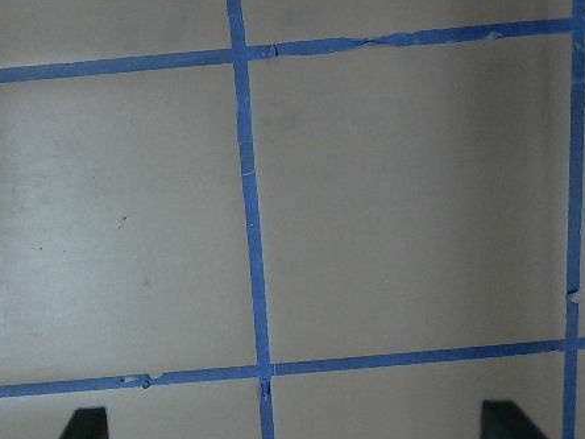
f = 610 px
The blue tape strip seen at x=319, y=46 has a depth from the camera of 42.6 cm.
